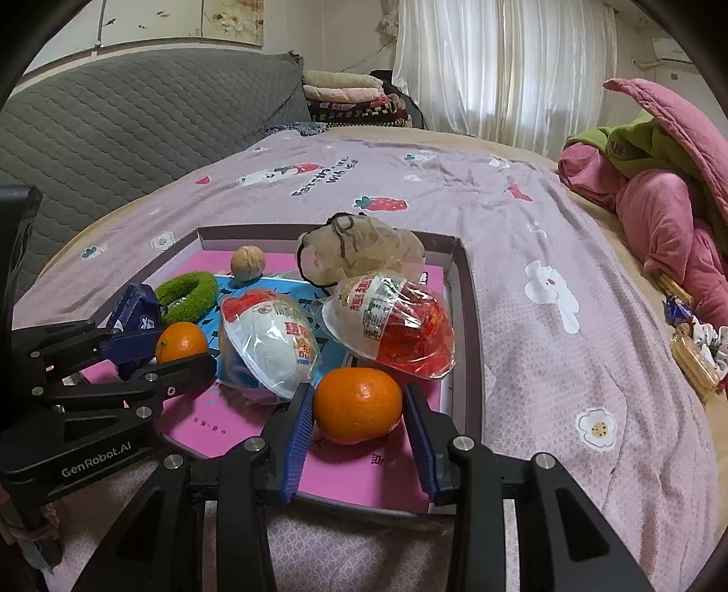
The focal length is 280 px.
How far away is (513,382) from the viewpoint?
0.149m

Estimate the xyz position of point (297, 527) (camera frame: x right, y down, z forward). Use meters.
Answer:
(-0.029, 0.094, 0.098)

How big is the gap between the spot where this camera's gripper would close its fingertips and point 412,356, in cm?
3.0

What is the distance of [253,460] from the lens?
6.7 centimetres

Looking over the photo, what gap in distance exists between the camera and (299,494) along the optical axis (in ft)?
0.271

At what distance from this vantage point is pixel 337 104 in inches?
55.77

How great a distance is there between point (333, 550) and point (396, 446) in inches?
2.33

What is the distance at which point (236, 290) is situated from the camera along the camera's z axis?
23.2cm

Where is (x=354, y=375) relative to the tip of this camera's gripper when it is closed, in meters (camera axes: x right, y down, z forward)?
(-0.004, -0.014, -0.021)

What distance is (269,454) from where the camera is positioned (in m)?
0.073

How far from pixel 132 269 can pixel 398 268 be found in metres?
0.342

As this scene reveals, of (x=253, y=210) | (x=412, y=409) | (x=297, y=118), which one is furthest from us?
(x=297, y=118)

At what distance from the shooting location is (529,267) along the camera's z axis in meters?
0.256

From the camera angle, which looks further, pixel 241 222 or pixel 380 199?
pixel 380 199

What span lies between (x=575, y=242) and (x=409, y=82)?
247.3 centimetres

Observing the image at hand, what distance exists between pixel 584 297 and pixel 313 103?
1.923 m

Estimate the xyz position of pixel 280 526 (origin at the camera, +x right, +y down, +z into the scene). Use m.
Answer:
(-0.037, 0.095, 0.098)

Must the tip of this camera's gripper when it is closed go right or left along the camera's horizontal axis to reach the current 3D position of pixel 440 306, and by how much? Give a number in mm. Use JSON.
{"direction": "right", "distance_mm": 39}

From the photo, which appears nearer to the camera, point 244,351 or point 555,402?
point 244,351

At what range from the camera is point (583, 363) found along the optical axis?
16.2cm

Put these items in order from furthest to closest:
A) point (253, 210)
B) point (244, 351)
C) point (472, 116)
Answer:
point (472, 116), point (253, 210), point (244, 351)

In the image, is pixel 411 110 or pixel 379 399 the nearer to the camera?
pixel 379 399

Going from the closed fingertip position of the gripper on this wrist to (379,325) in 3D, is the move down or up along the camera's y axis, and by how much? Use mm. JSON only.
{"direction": "up", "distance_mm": 33}

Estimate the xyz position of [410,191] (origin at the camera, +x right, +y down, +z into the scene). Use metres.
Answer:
(0.079, -0.207, 0.420)

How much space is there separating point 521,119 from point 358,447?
9.317ft

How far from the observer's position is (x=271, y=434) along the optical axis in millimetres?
81

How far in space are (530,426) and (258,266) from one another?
0.238 metres
